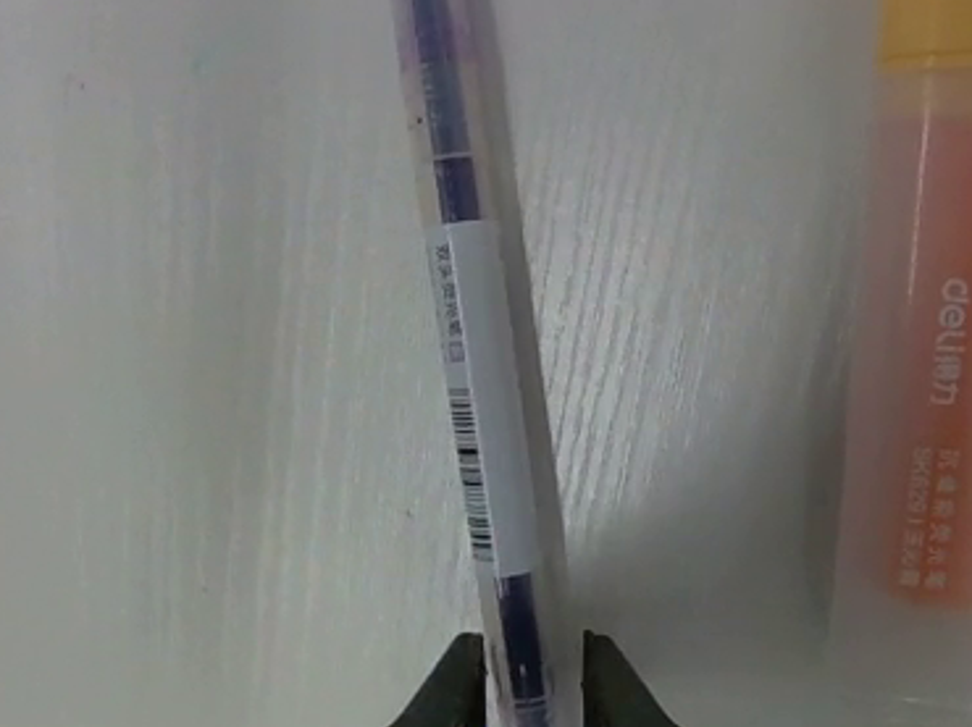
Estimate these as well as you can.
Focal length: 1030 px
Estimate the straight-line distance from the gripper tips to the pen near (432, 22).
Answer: 8.8 cm
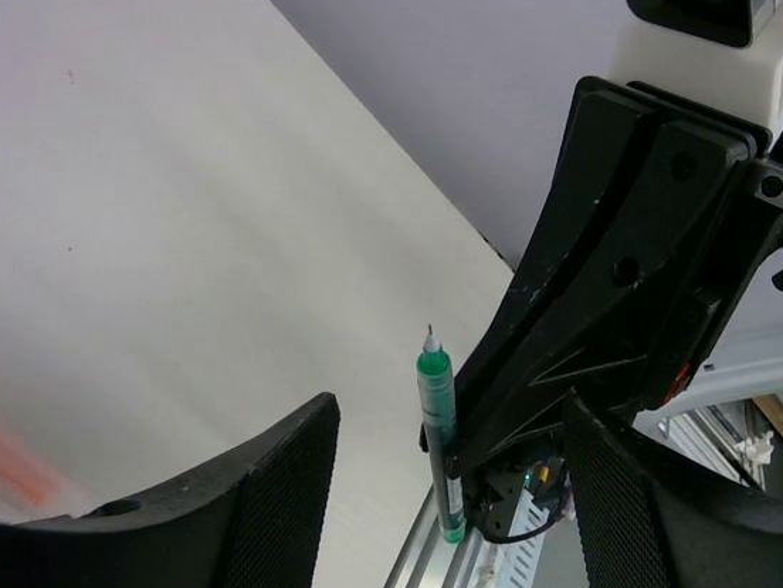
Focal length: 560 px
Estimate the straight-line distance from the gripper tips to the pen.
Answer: 1.2 cm
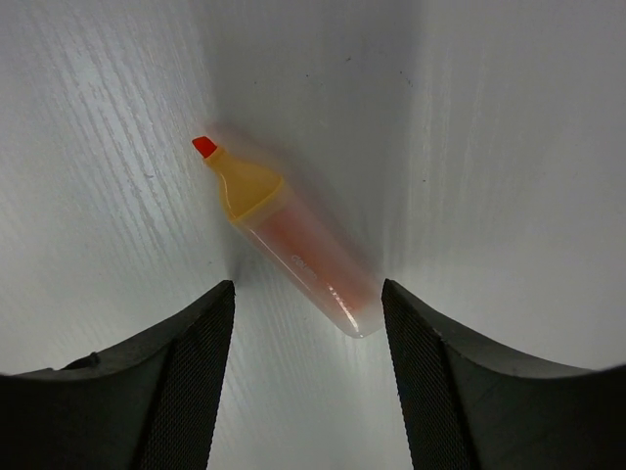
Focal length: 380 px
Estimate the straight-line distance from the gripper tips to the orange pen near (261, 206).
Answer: 4.2 cm
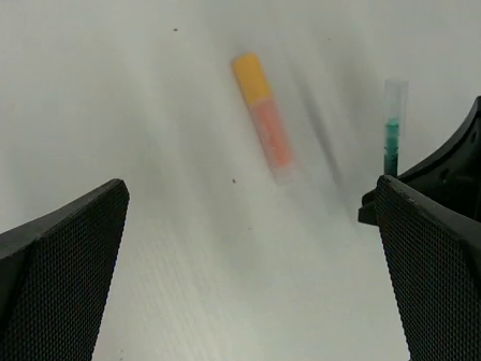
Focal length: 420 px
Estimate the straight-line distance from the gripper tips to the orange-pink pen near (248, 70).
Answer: 22.7 cm
